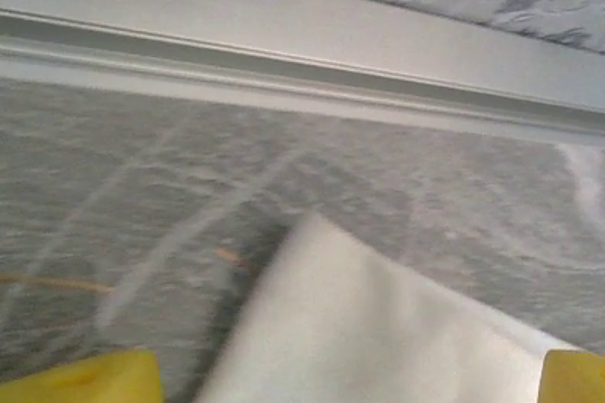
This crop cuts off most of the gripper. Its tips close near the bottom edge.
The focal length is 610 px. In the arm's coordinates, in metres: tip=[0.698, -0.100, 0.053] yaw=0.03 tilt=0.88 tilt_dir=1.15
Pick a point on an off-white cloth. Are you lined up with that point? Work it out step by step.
Off-white cloth: pixel (369, 396)
Where the gripper would land if it went straight down: (293, 380)
Gap right in the image: about 0.016 m
Gap up in the image: about -0.003 m
Image right, in the arm's axes = (cos(yaw), sin(yaw)) = (cos(0.03), sin(0.03)) = (1.000, 0.030)
Image up, in the arm's axes = (-sin(yaw), cos(yaw)) = (-0.030, 1.000)
Move = gap right * image right + gap up * image up = 0.016 * (1.000, 0.030) + (-0.003) * (-0.030, 1.000) = (0.016, -0.003) m
New position = tip + move = (0.698, -0.100) + (0.016, -0.003) = (0.714, -0.103) m
Distance to move = sqrt(0.016^2 + (-0.003)^2) = 0.016 m
Lined up (within 0.02 m)? 0.016 < 0.02, so yes
